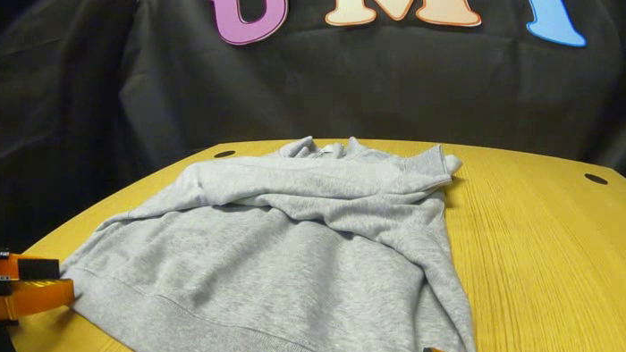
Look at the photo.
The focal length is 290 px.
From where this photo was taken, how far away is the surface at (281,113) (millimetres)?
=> Roughly 802 mm.
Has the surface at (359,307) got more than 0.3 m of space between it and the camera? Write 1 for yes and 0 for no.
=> 0
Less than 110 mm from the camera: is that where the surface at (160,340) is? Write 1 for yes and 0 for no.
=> 0
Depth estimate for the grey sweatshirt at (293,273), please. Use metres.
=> Maybe 0.218 m.
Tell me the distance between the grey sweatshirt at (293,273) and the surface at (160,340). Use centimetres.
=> I get 12.6 cm.
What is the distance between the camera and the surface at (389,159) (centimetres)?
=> 48.1 cm or so.
